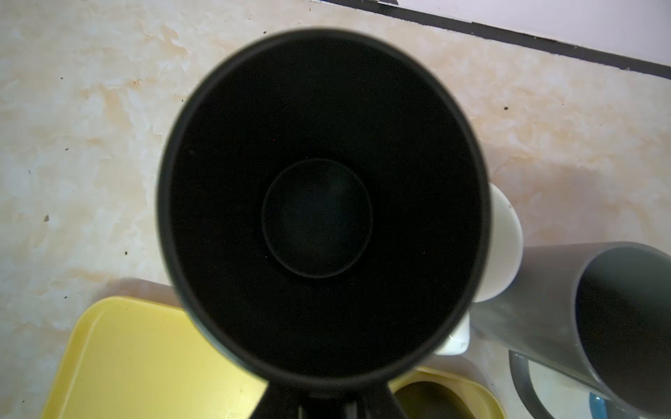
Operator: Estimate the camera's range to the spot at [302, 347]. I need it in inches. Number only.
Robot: 2.7
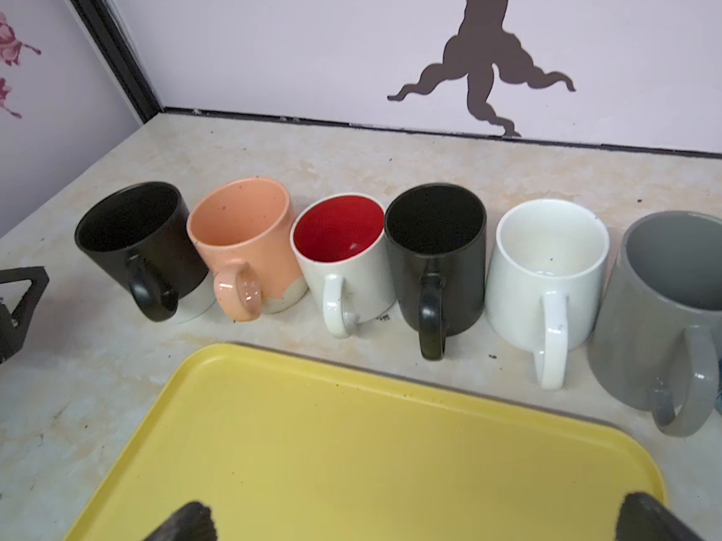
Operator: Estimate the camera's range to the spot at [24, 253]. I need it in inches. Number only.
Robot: 22.6
